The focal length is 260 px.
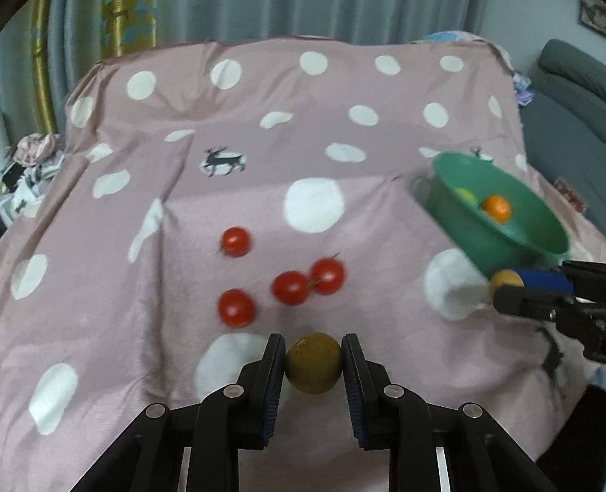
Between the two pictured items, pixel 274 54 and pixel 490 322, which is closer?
pixel 490 322

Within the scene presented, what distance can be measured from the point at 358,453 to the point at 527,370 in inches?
5.73

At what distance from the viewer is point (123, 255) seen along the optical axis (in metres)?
0.233

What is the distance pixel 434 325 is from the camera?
194 millimetres

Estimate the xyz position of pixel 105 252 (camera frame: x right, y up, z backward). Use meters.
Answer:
(-0.220, 0.000, -0.234)

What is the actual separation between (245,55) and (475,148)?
591mm

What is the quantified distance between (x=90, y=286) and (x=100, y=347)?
0.077m

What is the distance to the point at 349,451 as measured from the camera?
12.7 centimetres

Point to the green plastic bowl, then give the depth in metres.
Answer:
(466,220), 0.217 metres

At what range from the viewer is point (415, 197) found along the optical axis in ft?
1.069

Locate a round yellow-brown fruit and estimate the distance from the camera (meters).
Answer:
[312,362], 0.101 meters

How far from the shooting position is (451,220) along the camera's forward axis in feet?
0.778

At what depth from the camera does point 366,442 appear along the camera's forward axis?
0.059 meters

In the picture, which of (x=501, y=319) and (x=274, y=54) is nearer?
(x=501, y=319)

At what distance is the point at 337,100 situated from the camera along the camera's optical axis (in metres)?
0.540

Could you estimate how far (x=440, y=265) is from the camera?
0.224m

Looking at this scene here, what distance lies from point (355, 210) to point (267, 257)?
11.1 centimetres

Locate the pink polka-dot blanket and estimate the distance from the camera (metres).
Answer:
(230, 122), 0.502 metres

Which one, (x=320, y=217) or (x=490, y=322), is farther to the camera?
(x=320, y=217)

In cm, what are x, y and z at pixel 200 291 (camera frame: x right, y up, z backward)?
(-8.8, -3.7, -21.1)
